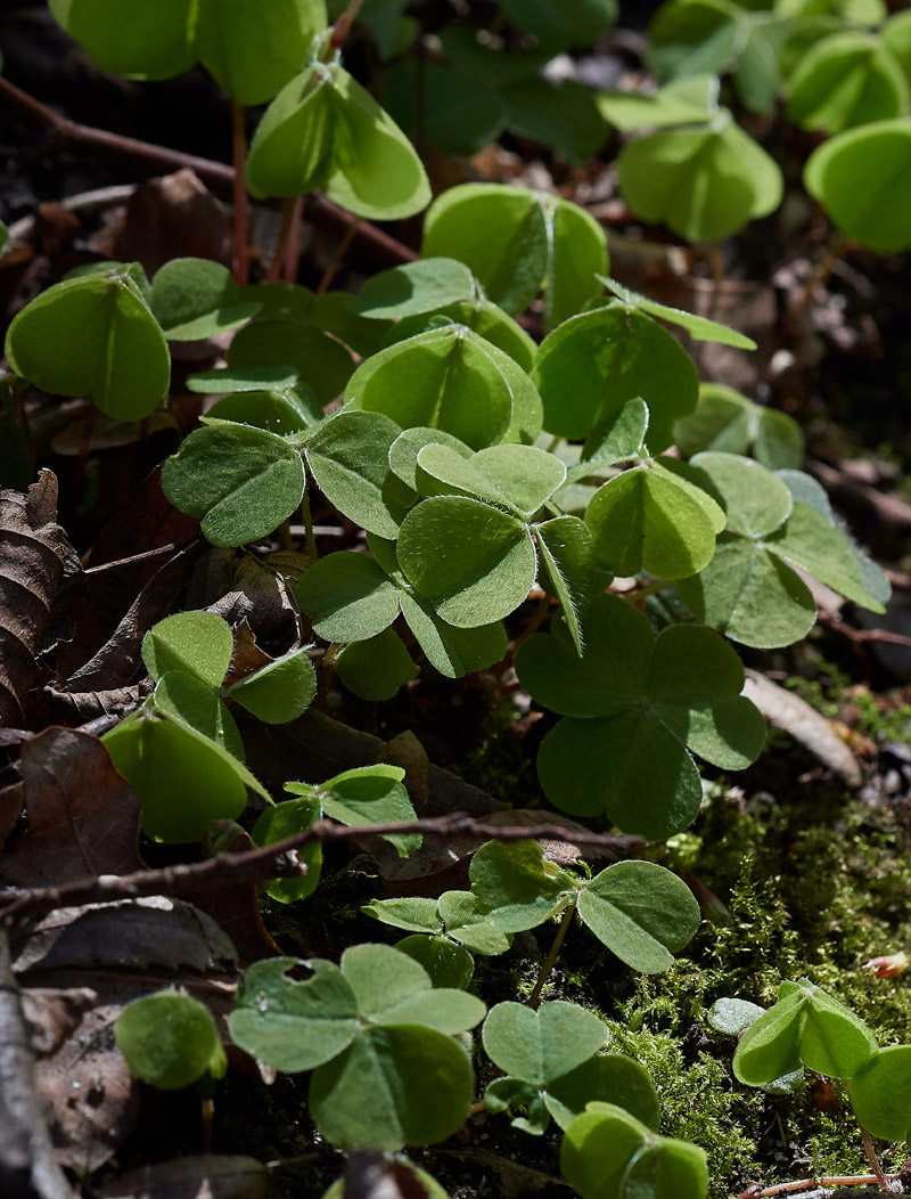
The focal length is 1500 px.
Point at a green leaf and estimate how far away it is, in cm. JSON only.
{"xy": [635, 716], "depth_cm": 24.4}
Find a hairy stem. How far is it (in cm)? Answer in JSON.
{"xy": [551, 955], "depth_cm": 22.3}
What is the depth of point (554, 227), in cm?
29.2
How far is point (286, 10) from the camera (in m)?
0.27
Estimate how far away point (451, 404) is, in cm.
25.1
